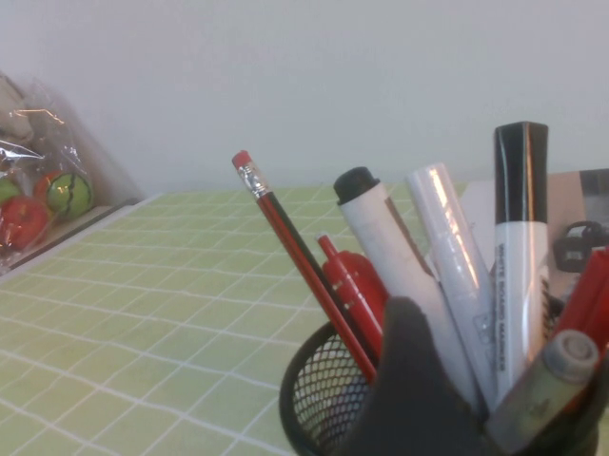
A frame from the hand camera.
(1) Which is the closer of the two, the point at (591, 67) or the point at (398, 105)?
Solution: point at (591, 67)
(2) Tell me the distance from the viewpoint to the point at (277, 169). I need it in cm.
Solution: 73.4
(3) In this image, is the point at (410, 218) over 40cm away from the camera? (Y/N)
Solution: Y.
